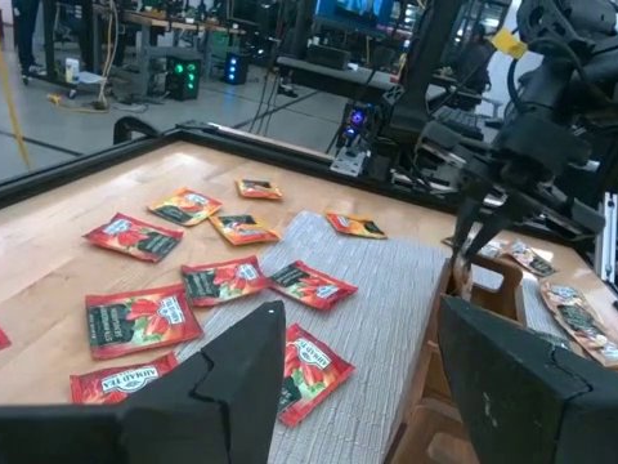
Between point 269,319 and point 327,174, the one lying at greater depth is point 327,174.
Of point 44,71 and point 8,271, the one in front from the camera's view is point 8,271.
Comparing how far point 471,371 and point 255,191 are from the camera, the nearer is point 471,371.
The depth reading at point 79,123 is 118.6 inches.
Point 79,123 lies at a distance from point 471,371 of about 136.5 inches.
